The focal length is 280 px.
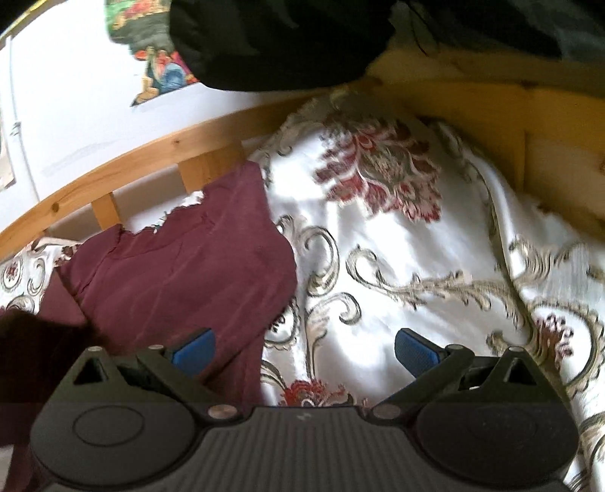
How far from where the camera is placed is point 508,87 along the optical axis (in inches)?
7.80

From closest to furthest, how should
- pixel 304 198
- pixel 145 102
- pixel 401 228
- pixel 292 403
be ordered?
pixel 292 403 < pixel 401 228 < pixel 304 198 < pixel 145 102

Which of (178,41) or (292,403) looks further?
(178,41)

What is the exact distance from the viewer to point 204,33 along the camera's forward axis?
0.622 ft

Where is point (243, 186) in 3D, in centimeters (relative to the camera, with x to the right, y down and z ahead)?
(-7.8, -9.6, 33.5)

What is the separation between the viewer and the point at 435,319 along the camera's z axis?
183mm

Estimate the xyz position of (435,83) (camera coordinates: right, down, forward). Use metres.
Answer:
(0.179, -0.250, 0.300)

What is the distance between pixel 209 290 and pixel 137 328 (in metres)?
0.095

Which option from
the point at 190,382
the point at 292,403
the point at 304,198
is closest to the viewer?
the point at 190,382

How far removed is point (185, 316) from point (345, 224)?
0.573 feet

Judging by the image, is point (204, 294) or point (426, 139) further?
point (426, 139)

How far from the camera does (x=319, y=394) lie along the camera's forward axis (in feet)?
0.620

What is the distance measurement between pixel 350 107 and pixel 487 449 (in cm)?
38.6

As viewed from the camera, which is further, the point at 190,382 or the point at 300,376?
the point at 300,376

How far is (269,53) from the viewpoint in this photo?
20.6 centimetres

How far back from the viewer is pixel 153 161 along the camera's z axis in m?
0.417

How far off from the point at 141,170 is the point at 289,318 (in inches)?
15.22

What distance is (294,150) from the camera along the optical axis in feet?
1.134

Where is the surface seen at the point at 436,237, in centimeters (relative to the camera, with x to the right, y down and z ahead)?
(11.9, -2.5, 23.8)

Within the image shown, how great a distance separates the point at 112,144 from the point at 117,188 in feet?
0.367

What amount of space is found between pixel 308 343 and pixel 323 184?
0.159m

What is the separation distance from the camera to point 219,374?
0.205m

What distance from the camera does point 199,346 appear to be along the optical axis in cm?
11.2
